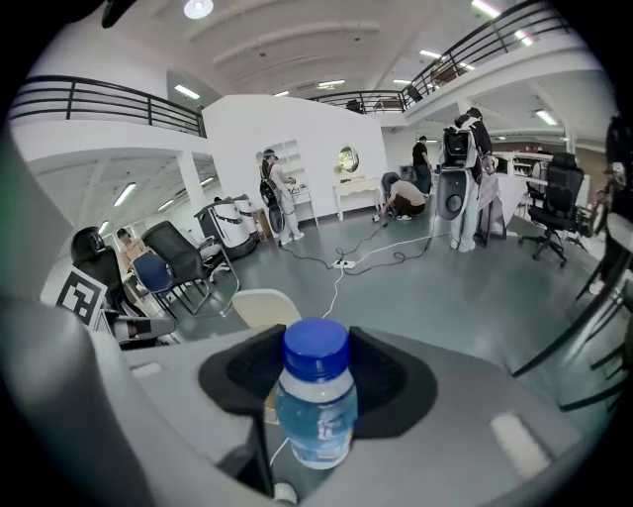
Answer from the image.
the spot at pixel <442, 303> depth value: 80.8 centimetres
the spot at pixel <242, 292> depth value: 35.8 centimetres
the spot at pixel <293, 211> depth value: 246.4 centimetres
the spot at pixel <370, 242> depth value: 188.5 centimetres
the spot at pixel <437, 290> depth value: 91.5 centimetres
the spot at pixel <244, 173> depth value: 295.6 centimetres
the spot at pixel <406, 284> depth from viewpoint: 107.0 centimetres
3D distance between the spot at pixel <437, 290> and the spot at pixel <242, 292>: 122.9 centimetres
